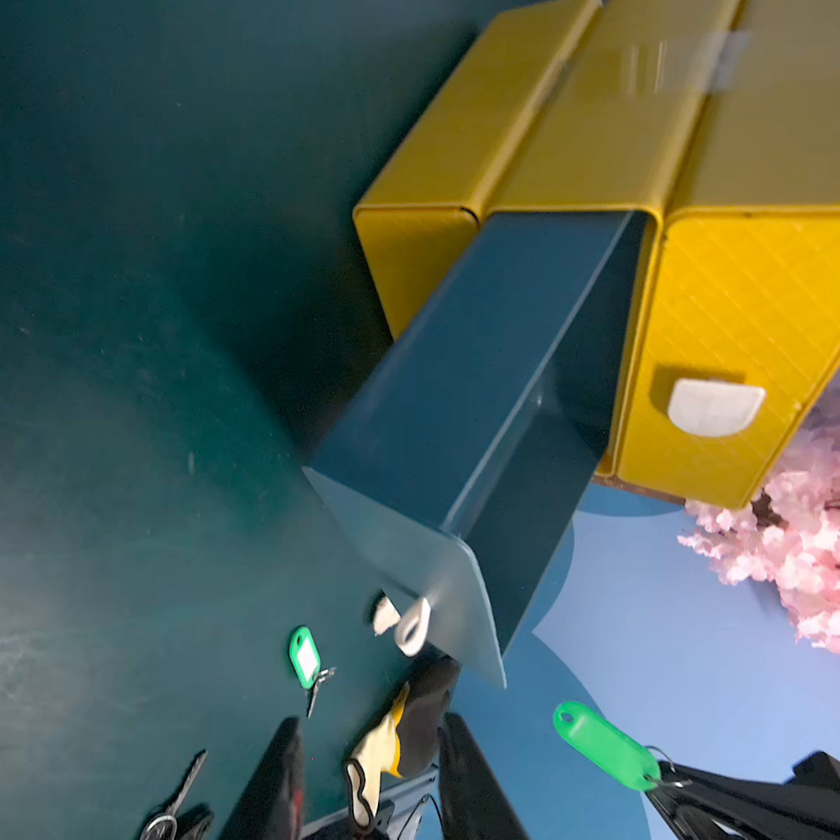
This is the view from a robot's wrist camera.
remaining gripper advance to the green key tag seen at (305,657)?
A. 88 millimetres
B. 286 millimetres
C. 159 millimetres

C. 159 millimetres

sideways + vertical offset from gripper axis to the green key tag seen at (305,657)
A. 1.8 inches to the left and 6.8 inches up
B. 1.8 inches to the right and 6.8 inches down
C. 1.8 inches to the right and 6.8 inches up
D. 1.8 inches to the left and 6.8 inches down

D. 1.8 inches to the left and 6.8 inches down

